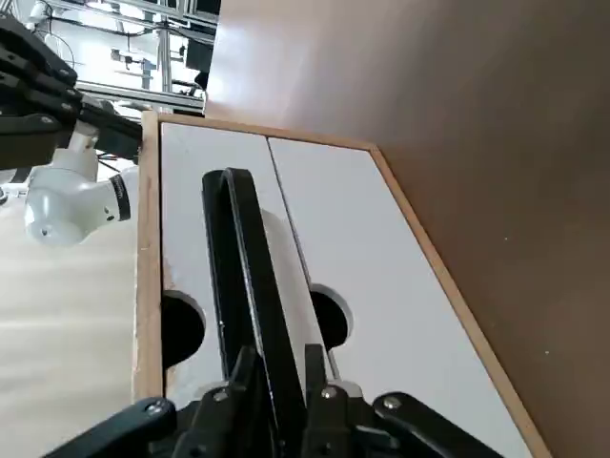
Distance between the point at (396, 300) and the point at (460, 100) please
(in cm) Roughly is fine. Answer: 15 centimeters.
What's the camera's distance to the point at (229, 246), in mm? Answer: 199 millimeters.
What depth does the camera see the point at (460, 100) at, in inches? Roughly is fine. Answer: 10 inches.
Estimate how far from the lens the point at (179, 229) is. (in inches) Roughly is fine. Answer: 8 inches.
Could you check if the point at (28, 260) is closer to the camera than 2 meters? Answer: Yes.
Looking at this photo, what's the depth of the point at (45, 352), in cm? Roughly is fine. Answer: 111 centimeters.
